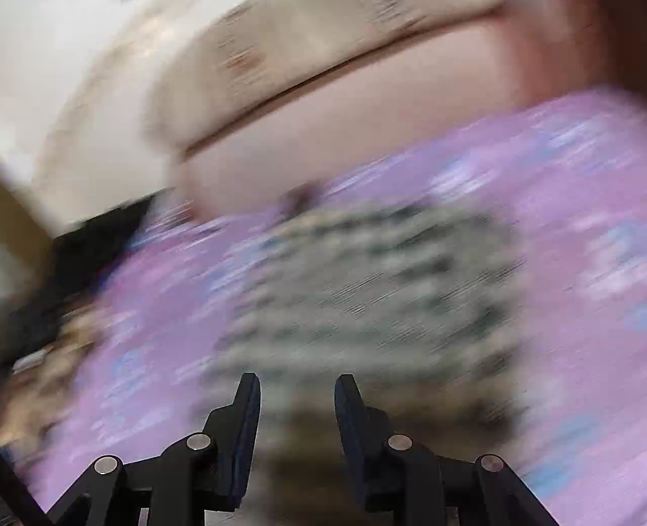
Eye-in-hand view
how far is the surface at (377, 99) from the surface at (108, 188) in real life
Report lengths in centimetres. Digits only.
100.4
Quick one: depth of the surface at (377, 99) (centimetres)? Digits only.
44.5
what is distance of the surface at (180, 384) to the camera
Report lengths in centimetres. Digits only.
32.1
